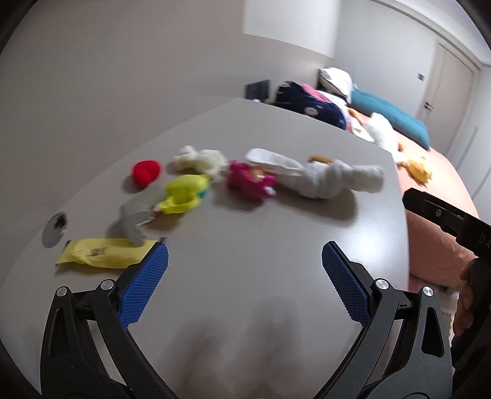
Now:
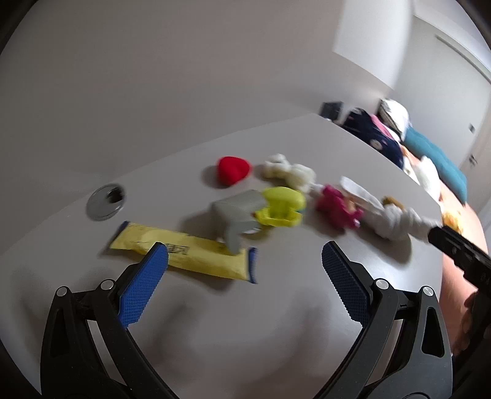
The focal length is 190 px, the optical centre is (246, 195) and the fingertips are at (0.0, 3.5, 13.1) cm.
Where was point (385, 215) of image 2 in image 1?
[305, 174]
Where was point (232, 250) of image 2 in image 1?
[136, 242]
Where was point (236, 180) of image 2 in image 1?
[149, 181]
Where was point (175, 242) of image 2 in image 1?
[98, 246]
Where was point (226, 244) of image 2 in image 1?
[128, 237]
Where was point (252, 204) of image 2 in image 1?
[151, 198]
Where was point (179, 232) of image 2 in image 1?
[103, 237]
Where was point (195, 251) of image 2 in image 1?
[110, 249]
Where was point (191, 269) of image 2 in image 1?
[113, 266]
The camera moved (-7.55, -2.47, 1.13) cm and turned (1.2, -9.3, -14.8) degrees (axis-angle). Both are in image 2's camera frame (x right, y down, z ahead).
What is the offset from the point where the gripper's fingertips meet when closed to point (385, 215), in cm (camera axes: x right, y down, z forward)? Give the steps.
In image 1: (305, 174)
Lens distortion: too large to triangulate
Depth by eye ≈ 21.0 cm
Right of the camera ≈ 19.3 cm
Down from the camera ≈ 2.8 cm
From the fingertips = (right, down, depth) − fingertips = (19.3, 2.8, 21.0) − (0.0, 3.5, 13.1) = (19.3, -0.7, 7.9) cm
Between the fingers? no
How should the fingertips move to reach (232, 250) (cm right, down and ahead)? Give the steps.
In image 1: (136, 242)
Lens distortion: too large to triangulate
Depth by eye ≈ 15.8 cm
Right of the camera = (x − centre x) × depth / focal length = (232 − 246) × 15.8 / 190 = -1.2 cm
Down from the camera = (y − centre y) × depth / focal length = (250 − 195) × 15.8 / 190 = 4.6 cm
From the fingertips = (right, down, depth) − fingertips = (-1.2, 4.6, 15.8) − (0.0, 3.5, 13.1) = (-1.2, 1.1, 2.7) cm
Between the fingers? no
